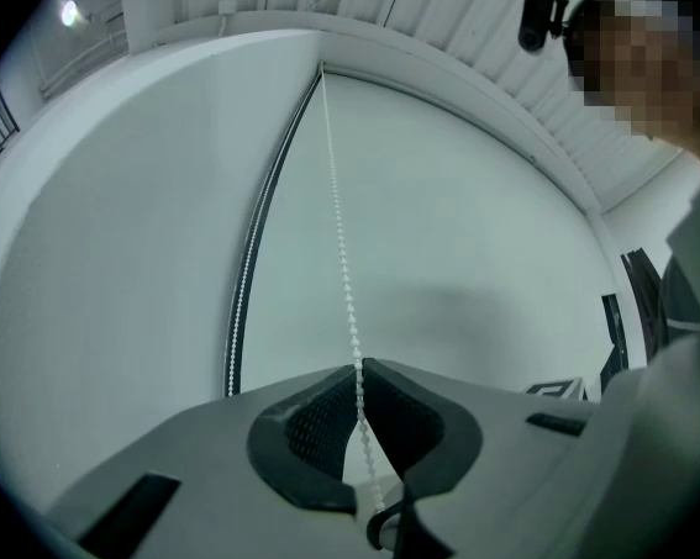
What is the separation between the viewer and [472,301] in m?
0.270

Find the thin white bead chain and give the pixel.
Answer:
[343, 259]

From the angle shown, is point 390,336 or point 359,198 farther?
point 359,198

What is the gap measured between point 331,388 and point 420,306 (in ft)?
0.663

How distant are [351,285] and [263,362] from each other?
13.9 cm

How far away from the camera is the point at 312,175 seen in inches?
11.87

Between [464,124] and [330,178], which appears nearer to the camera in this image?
[330,178]

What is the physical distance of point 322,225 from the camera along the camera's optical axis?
266mm

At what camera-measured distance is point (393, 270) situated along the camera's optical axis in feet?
0.854

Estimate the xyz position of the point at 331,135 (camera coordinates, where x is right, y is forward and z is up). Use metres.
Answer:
(-0.046, 0.365, 0.336)

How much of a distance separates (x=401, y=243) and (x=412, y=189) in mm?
148

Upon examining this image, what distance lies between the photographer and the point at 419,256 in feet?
0.920

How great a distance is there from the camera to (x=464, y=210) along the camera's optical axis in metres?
0.359

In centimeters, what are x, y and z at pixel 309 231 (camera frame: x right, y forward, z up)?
(-5.9, 25.8, 6.9)

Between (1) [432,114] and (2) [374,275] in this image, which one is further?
(1) [432,114]

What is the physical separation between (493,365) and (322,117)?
66.4cm

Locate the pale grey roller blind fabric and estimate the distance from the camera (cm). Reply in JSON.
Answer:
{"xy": [456, 232], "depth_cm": 32.2}

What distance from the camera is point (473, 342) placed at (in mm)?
243

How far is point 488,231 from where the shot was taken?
1.155 ft
